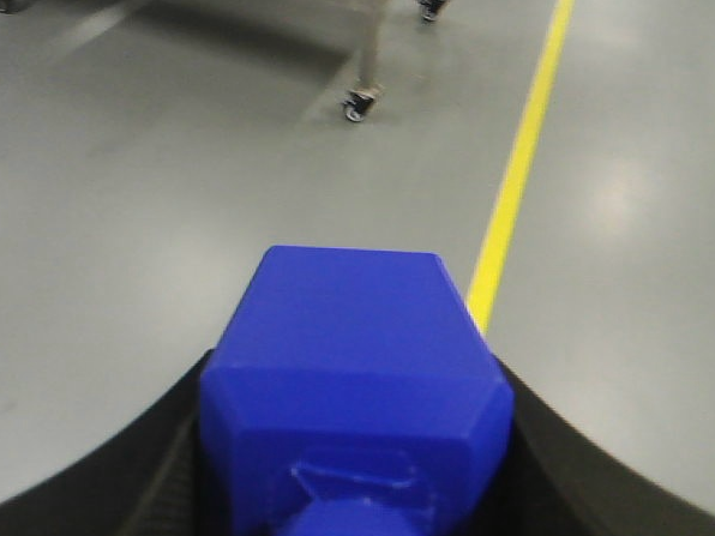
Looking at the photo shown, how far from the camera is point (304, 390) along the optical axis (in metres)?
0.094

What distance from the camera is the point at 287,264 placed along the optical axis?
14.9cm

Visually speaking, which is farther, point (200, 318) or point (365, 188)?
point (365, 188)

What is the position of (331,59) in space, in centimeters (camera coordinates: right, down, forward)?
(-9.0, -73.2, 205.6)

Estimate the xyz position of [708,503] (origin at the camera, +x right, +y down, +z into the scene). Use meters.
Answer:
(0.648, 0.435, 1.125)

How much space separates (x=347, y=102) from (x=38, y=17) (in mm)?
1213

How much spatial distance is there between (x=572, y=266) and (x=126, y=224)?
1118 millimetres

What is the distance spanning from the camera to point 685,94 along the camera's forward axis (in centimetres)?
206.9

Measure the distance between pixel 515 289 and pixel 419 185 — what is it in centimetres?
41.6

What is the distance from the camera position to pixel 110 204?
1.522m

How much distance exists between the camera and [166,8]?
2.200m

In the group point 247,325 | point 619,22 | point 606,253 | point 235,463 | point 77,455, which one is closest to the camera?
point 235,463

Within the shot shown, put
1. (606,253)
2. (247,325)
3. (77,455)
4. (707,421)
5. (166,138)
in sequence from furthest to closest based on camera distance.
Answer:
(166,138) → (606,253) → (707,421) → (77,455) → (247,325)

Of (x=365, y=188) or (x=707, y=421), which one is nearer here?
(x=707, y=421)

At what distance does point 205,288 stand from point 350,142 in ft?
2.177

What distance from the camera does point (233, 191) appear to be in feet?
5.205

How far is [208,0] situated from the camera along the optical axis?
89.08 inches

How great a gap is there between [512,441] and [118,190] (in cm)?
162.0

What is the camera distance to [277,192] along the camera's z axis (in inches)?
62.81

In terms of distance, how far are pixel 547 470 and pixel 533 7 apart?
266.9 cm

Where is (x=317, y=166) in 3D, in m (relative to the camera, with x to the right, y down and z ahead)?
(-0.114, -0.292, 1.680)

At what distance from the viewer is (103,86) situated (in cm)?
185.1

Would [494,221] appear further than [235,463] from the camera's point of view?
Yes
